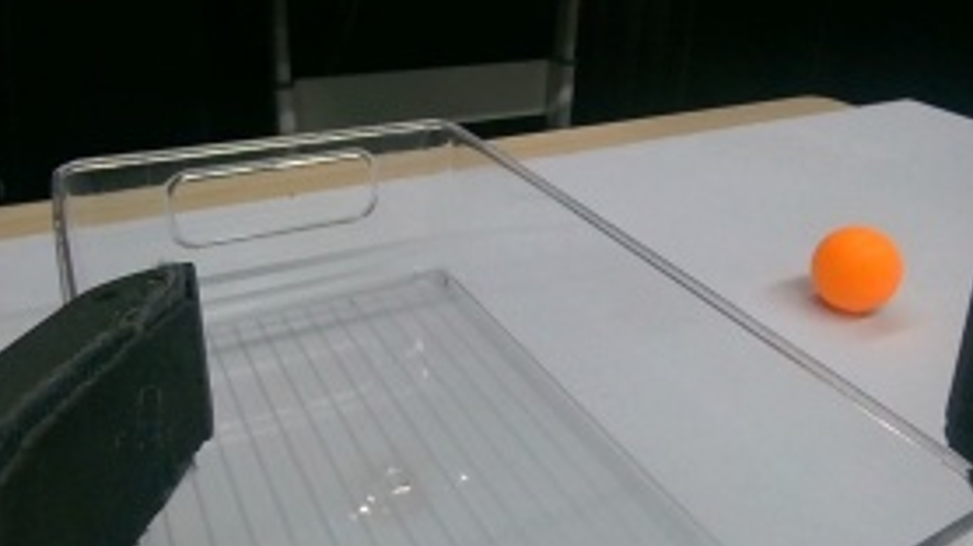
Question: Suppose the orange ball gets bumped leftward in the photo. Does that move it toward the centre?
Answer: yes

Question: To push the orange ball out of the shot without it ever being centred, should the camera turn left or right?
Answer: left

